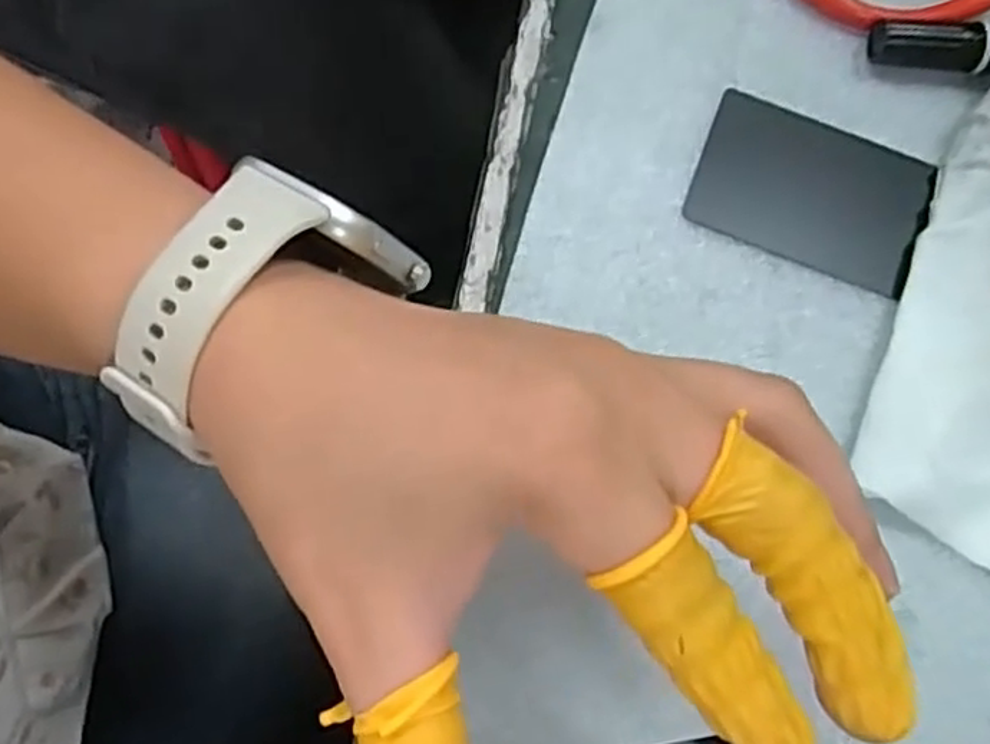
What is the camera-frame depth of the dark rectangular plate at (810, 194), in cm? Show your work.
Opposite edges: (701, 152), (918, 234)
Real size across the line of sight ≈ 7.7 cm
Apparent size = sqrt((918 - 701)^2 + (234 - 152)^2) = 232 px
Focal length ≈ 900 px
Depth = focal length * real size / apparent size = 900 * 7.7 / 232 = 29.9 cm
